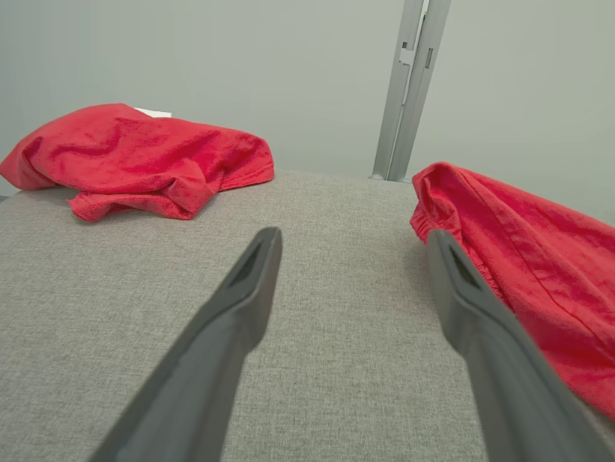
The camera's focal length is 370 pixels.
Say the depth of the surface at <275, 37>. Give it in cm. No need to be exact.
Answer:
The depth is 66 centimeters.
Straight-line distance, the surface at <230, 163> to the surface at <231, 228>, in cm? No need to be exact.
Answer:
The distance is about 11 centimeters.
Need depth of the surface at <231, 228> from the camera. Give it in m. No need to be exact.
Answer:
That's 0.33 meters.
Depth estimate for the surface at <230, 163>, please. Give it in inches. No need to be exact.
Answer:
Maybe 16 inches.
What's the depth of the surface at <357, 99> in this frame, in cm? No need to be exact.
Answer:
Roughly 70 centimeters from the viewpoint.
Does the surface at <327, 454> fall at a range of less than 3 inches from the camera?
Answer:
no
